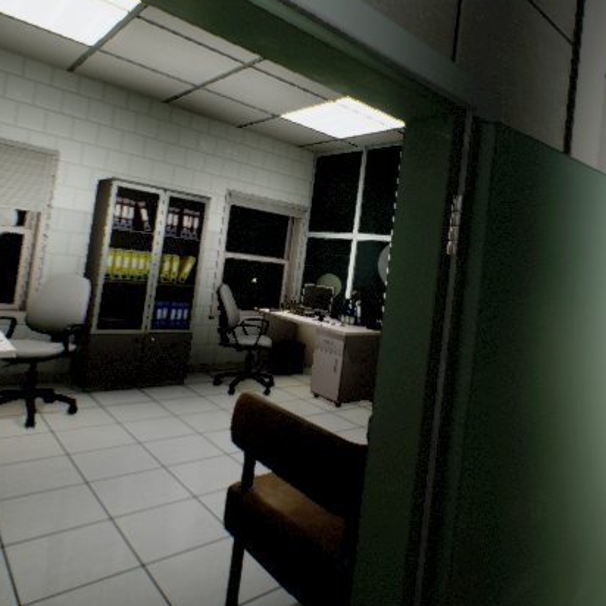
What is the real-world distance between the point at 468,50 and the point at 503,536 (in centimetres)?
153

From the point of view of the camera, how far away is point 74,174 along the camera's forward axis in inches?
209

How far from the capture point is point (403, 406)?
144 cm

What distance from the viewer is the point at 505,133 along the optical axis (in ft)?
4.29

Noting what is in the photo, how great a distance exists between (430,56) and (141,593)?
8.34 ft

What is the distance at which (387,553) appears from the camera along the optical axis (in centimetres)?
148

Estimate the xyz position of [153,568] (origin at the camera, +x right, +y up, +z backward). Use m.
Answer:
(-0.70, -1.27, -2.59)

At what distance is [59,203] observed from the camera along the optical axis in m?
5.27

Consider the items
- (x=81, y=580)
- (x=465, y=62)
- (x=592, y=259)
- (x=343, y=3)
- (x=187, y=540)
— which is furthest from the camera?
(x=187, y=540)

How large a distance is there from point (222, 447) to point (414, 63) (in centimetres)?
358

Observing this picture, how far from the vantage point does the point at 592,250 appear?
5.47 ft

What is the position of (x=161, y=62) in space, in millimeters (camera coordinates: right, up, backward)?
(-1326, 2285, -4384)

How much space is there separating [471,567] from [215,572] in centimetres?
155

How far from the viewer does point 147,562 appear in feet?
8.63

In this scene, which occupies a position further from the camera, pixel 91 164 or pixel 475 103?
pixel 91 164

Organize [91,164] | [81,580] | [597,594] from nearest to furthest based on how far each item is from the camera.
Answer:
1. [597,594]
2. [81,580]
3. [91,164]

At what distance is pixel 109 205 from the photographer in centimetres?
503

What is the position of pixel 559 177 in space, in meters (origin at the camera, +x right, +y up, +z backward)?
(0.89, 0.43, -1.49)

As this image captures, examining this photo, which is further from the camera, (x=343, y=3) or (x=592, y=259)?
(x=592, y=259)

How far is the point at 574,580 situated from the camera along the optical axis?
6.01ft

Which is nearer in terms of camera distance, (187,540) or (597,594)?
(597,594)

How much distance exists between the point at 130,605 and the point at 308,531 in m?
0.97

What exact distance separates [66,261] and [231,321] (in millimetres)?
1861
